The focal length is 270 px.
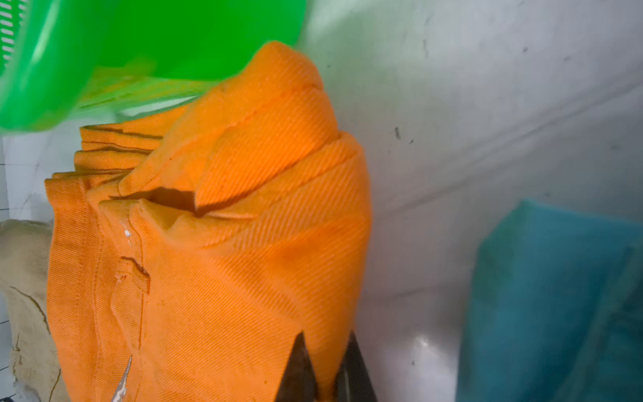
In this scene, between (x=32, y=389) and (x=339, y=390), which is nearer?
(x=339, y=390)

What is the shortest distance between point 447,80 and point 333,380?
0.100m

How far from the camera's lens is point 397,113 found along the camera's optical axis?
10.6 centimetres

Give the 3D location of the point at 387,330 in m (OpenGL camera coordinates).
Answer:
(0.030, -0.054, -0.119)

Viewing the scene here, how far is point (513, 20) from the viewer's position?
0.083m

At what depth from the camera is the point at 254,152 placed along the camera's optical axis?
0.092 m

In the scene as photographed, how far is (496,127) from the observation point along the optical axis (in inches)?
3.50

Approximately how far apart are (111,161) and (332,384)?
0.228 meters

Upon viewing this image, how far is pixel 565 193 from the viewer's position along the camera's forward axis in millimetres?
81

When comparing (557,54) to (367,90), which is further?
(367,90)

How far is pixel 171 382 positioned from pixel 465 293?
177 mm

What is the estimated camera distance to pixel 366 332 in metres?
0.125

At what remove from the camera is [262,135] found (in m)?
0.090

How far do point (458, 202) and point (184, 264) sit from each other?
134 millimetres

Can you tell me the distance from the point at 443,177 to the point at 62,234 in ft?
0.934

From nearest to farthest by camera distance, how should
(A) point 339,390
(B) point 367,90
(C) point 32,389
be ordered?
(A) point 339,390
(B) point 367,90
(C) point 32,389

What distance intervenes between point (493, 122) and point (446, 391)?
0.099 metres

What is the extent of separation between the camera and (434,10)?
0.311ft

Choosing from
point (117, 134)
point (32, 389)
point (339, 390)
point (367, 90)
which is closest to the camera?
point (339, 390)

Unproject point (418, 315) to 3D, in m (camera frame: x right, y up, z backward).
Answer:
(0.041, -0.045, -0.111)

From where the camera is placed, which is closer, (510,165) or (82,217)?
(510,165)

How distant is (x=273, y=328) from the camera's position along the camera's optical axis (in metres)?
0.114

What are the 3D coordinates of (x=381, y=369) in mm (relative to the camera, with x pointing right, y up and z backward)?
(27, -72, -122)
